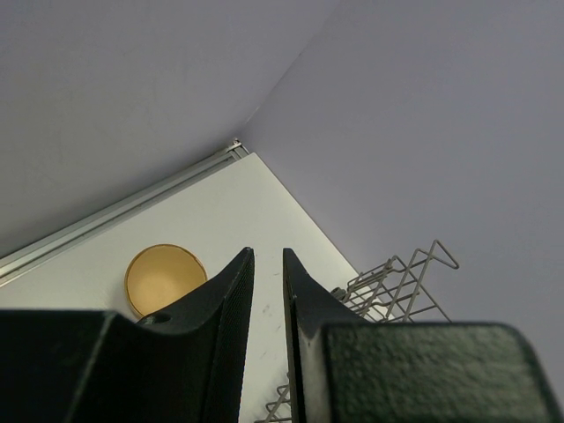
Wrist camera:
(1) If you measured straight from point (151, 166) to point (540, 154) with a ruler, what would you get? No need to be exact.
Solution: About 0.60m
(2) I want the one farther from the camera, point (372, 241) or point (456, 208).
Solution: Point (372, 241)
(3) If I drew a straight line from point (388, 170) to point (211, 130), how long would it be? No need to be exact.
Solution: About 0.33m
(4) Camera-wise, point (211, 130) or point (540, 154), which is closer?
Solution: Point (540, 154)
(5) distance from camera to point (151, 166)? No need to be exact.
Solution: About 0.56m
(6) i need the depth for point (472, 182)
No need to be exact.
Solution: About 0.58m
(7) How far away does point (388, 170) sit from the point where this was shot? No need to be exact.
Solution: About 0.64m
